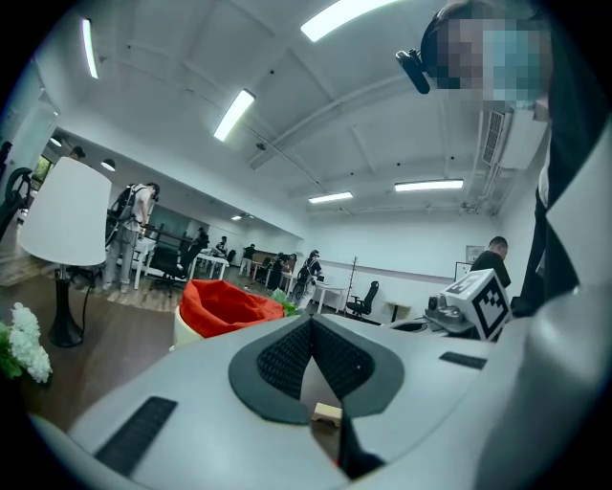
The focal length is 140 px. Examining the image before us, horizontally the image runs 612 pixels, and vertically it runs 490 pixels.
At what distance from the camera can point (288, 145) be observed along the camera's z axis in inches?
105.96

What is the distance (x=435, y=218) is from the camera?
293.3 centimetres

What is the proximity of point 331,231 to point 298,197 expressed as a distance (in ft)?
5.042

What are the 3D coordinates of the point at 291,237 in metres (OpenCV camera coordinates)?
(-0.636, -0.194, 5.508)

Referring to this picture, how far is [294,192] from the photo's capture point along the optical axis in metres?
4.575

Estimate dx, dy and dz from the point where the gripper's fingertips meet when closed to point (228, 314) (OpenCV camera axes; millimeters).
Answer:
(-188, 108, 173)

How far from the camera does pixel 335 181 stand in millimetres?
3598

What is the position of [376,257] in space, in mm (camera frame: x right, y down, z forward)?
(1841, 406, 3659)

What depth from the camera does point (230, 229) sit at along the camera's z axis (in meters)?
5.035

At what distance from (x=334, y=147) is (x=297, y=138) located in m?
0.766

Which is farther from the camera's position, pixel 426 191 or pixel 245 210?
pixel 245 210

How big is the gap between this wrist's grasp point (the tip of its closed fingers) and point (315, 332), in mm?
19

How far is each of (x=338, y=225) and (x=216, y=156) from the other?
4057 mm

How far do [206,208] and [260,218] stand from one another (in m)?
2.229

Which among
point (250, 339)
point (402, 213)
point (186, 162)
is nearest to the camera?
point (250, 339)

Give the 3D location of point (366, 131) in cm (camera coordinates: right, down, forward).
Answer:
(103.8, -196.3, 207.1)

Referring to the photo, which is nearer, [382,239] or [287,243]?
[382,239]

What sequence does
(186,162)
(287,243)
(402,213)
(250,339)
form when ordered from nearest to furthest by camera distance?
(250,339)
(186,162)
(402,213)
(287,243)

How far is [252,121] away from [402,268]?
4758 mm

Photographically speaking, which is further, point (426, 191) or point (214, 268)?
point (214, 268)

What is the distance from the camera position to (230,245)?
508.1 cm

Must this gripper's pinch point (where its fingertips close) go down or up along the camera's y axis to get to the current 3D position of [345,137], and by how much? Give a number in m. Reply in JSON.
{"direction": "up", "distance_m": 2.049}

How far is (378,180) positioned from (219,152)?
3889 millimetres

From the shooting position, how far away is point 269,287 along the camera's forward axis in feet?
14.807

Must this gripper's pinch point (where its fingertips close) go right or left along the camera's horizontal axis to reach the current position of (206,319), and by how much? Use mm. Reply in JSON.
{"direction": "left", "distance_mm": 132}

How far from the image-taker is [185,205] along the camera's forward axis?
388.1 cm

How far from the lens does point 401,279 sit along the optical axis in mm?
3138
